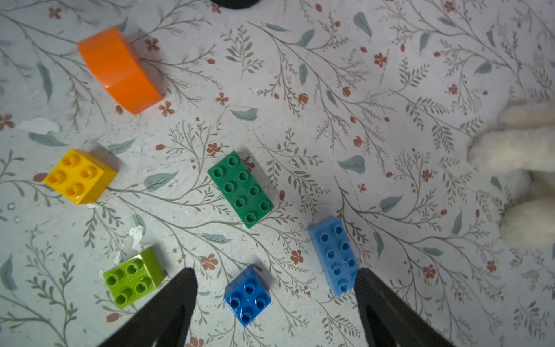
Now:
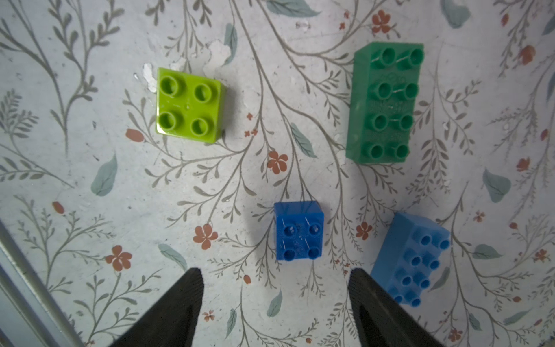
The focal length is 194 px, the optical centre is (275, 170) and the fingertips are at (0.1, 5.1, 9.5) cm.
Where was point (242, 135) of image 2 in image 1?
[177, 264]
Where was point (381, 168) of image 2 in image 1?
[275, 213]
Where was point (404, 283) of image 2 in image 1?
[338, 274]
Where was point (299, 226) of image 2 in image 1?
[240, 294]
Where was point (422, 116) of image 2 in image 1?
[274, 169]
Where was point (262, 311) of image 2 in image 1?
out of view
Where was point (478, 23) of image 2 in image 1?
[264, 108]
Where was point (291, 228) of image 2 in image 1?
[234, 299]
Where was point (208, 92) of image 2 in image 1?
[135, 265]
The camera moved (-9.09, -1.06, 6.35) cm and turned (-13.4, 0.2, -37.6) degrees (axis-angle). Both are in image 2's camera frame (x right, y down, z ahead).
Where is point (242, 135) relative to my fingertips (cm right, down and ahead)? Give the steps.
Same point in image 1: (177, 264)
Lens distortion: small
Without the rotation = (177, 264) rotated by (13.4, -0.2, 37.6) degrees = (159, 142)
Disparity in x = 159 - 242 = -83 px
Pixels from centre = 159 - 275 = -116 px
Depth = (focal length * move right - pixels from centre * move ahead) / disparity = (194 * (-9.09) - (-116) * 6.35) / (-83) = (-1763.46 - (-736.6)) / (-83) = -1026.86 / (-83) = 12.4 cm
Right of the camera: about -2.1 cm
Down from the camera: about -2.0 cm
From the fingertips = (right, down, depth) - fingertips = (-2.1, -2.0, 12.4) - (0.1, 5.1, 9.5) = (-2.2, -7.1, 2.9) cm
Between the fingers? no
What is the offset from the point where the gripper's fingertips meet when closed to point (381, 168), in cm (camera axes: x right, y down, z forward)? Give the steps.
Same point in image 1: (275, 213)
Lens distortion: small
Without the rotation = (275, 213) rotated by (13.4, -0.2, 37.6) degrees = (263, 161)
Disparity in x = 263 - 381 = -118 px
Pixels from centre = 263 - 275 = -12 px
Depth = (focal length * move right - pixels from centre * move ahead) / disparity = (194 * (-9.09) - (-12) * 6.35) / (-118) = (-1763.46 - (-76.2)) / (-118) = -1687.26 / (-118) = 14.3 cm
Right of the camera = (x - centre x) * depth / focal length = (381 - 275) * 14.3 / 194 = 7.8 cm
Down from the camera = (y - centre y) * depth / focal length = (168 - 170) * 14.3 / 194 = -0.1 cm
From the fingertips = (right, down, depth) - fingertips = (7.8, -0.1, 14.3) - (0.1, 5.1, 9.5) = (7.7, -5.2, 4.8) cm
Between the fingers? no
